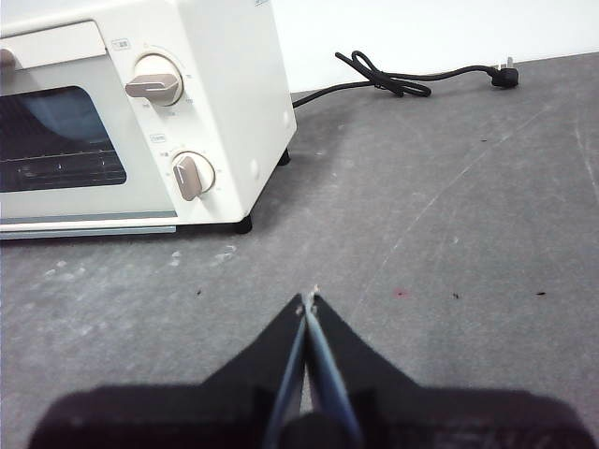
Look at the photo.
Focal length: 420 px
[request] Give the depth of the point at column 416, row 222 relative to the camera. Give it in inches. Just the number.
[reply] 14.3
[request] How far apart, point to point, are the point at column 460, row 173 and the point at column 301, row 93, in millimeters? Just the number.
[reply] 413
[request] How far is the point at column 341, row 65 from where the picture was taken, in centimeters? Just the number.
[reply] 72.4
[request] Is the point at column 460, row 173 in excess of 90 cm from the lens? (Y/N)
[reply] N.
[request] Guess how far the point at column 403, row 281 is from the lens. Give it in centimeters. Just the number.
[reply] 30.7
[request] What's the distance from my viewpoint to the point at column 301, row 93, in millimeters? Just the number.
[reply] 753
